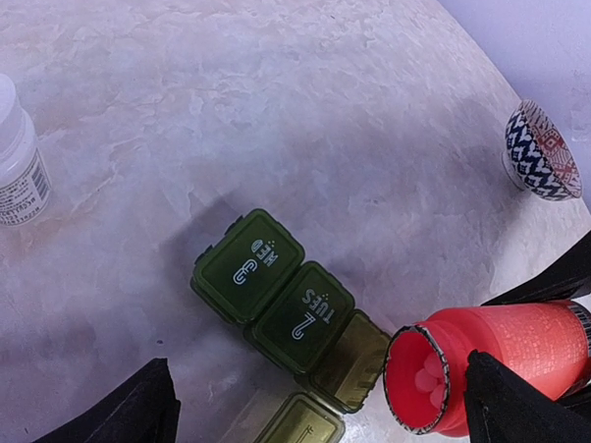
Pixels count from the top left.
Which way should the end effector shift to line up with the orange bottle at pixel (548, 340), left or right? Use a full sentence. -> The orange bottle at pixel (548, 340) lies to the gripper's right.
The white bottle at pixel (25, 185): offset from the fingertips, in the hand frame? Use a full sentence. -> Measured from the fingertips in the gripper frame, the white bottle at pixel (25, 185) lies 0.103 m left, 0.054 m up and 0.024 m forward.
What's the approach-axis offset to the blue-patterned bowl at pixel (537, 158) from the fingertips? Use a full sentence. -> Counting only the direction the gripper points, the blue-patterned bowl at pixel (537, 158) is ahead of the jaw tips by 0.195 m.
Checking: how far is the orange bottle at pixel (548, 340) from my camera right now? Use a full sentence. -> The orange bottle at pixel (548, 340) has a depth from the camera of 0.105 m.
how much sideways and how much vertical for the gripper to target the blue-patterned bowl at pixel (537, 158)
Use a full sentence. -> The planar move that aligns the end effector with the blue-patterned bowl at pixel (537, 158) is 0.200 m right and 0.010 m up.
